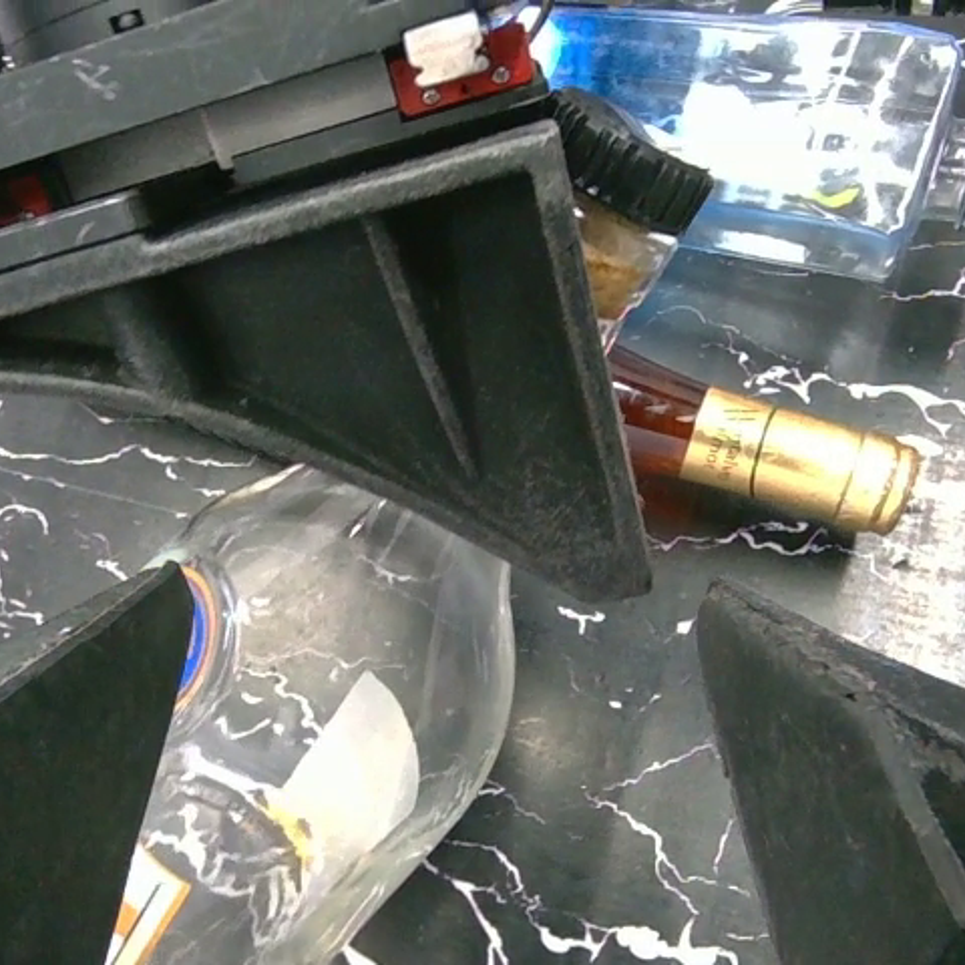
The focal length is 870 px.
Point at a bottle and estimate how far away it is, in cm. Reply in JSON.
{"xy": [712, 437], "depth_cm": 25.4}
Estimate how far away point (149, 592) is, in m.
0.13
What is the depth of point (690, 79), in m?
0.27
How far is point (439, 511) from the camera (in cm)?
13.6
